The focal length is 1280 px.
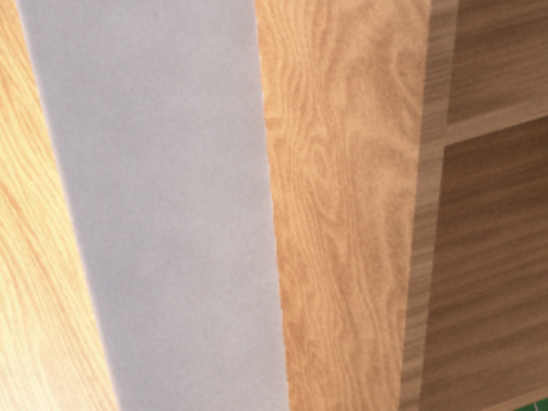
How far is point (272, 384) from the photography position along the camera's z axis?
18.08 inches

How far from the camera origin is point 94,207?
0.38 metres

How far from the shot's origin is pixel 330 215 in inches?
22.45

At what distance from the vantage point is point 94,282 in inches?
16.14

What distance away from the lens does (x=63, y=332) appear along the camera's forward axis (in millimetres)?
874

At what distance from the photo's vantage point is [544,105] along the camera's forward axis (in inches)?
17.89

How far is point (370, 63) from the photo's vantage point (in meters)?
0.47

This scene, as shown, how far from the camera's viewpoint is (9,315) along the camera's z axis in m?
0.89
